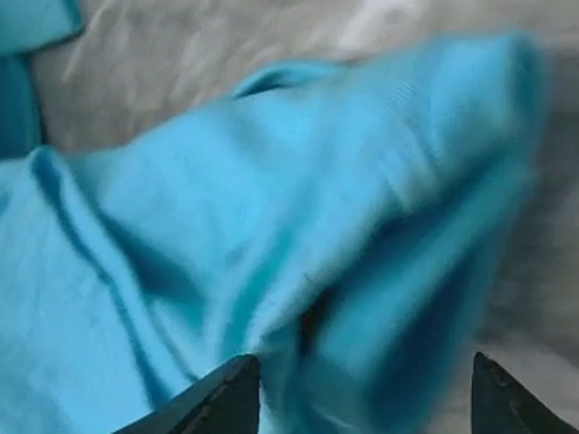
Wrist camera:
forward gap from the gripper tips along the tool axis to the cloth at (13, 306) (meters):
0.054
left/right shift for the cloth at (13, 306) (meters; use signs: + is right):
-0.114
